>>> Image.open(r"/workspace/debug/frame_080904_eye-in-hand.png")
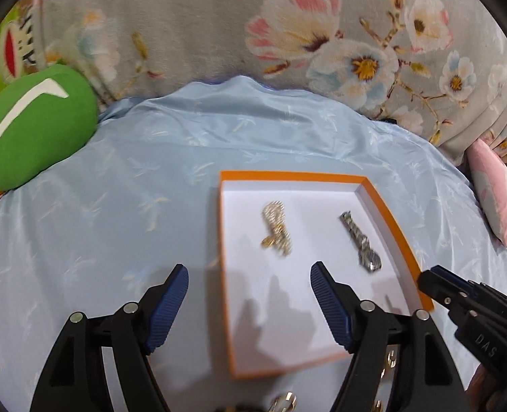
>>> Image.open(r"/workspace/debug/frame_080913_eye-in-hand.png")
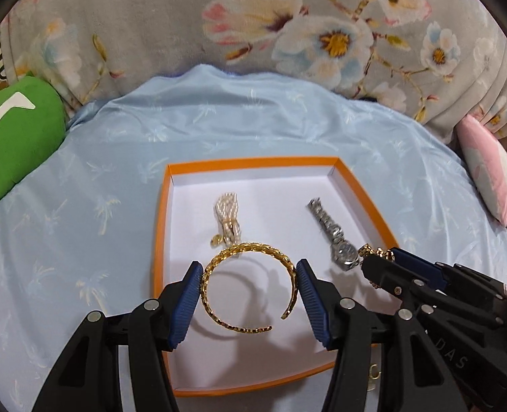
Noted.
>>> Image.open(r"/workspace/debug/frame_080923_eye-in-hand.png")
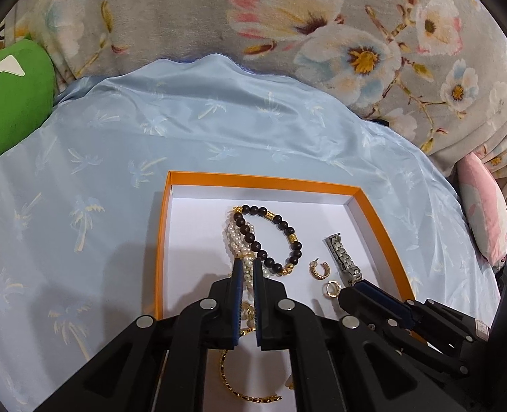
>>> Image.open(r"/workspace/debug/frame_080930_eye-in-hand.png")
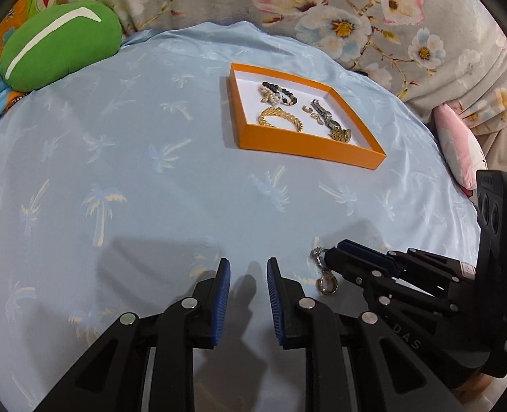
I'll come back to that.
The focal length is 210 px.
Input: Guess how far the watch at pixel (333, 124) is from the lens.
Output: 11.4 inches
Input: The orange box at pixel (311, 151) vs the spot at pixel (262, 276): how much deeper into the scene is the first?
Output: 3.3 inches
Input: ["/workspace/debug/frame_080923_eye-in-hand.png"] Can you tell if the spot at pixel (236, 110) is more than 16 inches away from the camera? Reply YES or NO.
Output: NO
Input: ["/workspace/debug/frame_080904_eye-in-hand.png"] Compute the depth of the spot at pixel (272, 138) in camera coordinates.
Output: 13.7 inches
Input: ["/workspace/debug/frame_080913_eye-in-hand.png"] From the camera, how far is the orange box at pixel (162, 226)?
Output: 6.3 inches
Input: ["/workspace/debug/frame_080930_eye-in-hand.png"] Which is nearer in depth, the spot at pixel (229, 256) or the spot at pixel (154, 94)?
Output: the spot at pixel (229, 256)
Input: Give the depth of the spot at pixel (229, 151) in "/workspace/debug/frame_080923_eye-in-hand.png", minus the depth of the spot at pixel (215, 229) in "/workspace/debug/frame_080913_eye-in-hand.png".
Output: 2.3 inches
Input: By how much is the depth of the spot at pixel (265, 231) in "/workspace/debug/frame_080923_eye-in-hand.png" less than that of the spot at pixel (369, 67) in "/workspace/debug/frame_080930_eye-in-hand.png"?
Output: 12.3 inches
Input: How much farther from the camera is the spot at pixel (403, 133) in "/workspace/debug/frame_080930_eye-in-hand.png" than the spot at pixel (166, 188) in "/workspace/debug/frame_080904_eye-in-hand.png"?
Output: 7.4 inches
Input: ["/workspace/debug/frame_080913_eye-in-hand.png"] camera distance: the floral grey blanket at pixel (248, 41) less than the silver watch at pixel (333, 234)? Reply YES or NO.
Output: NO
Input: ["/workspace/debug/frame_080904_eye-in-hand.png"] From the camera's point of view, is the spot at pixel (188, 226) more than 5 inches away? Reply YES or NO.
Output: YES
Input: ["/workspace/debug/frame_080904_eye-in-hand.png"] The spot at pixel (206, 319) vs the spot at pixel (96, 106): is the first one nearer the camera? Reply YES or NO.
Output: YES
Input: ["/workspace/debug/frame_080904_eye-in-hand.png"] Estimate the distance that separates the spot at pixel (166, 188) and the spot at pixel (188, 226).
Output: 2.7 inches
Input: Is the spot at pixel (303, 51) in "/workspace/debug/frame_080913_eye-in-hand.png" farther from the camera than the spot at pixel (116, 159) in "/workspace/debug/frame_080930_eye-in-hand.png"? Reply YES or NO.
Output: YES
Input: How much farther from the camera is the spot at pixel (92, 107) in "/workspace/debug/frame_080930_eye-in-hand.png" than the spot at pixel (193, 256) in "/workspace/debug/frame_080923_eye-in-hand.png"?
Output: 1.9 inches
